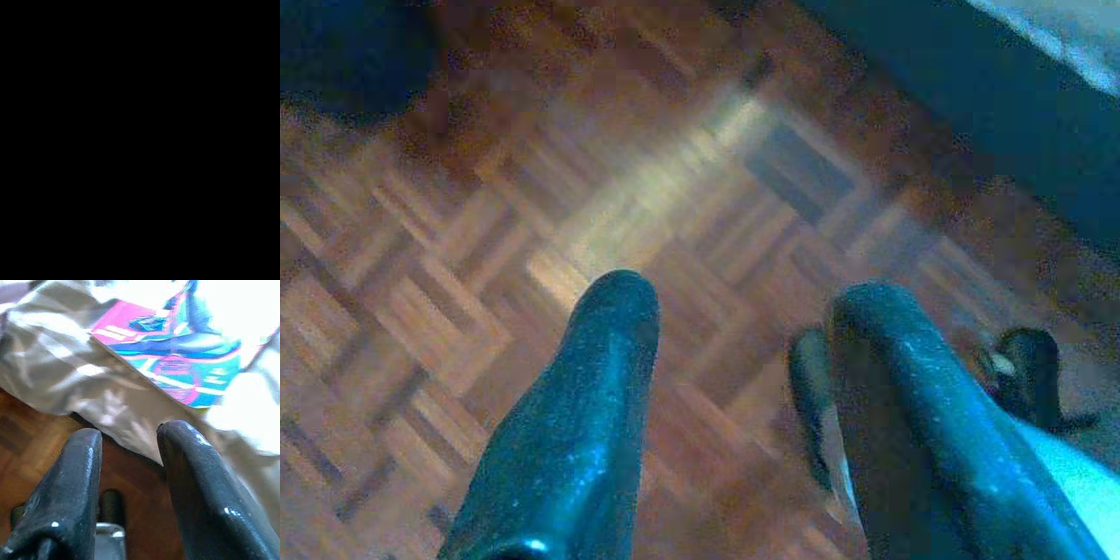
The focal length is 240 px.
Can you estimate how far pixel (161, 307) is from the magazine located at (175, 349)?
[a] 10.8 cm
[b] 3.4 cm
[c] 7.4 cm
[d] 5.0 cm

d

Pixel (0, 313) — depth?
[a] 49.6 cm
[b] 25.5 cm

b

How far away does the magazine located at (175, 349) sit from the point where this was shot?
[a] 38.2 cm
[b] 15.1 cm
[c] 24.0 cm
[d] 9.5 cm

c

please estimate depth for pixel (115, 314)
[a] 37.4 cm
[b] 55.6 cm
[c] 16.9 cm
[d] 25.1 cm

d

Say the depth of pixel (161, 307).
[a] 49.8 cm
[b] 12.4 cm
[c] 24.8 cm

c

